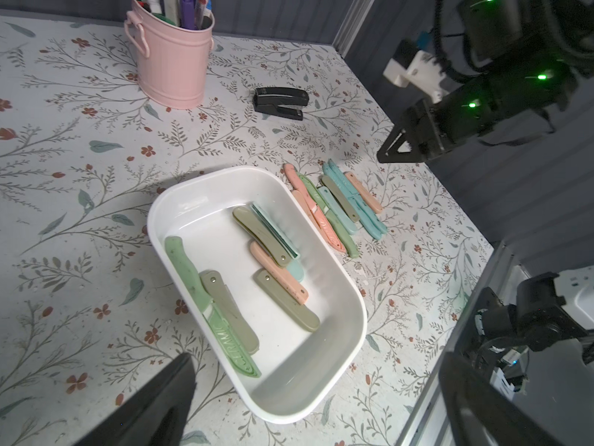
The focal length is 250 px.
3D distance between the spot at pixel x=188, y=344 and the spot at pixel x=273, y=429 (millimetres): 120
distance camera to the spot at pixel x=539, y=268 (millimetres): 600
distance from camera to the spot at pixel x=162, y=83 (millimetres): 370
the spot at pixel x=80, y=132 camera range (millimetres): 328
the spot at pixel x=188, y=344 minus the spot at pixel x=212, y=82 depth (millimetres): -197
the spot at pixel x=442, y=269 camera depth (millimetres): 485
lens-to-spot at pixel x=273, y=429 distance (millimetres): 261
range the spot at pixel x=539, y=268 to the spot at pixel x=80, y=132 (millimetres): 960
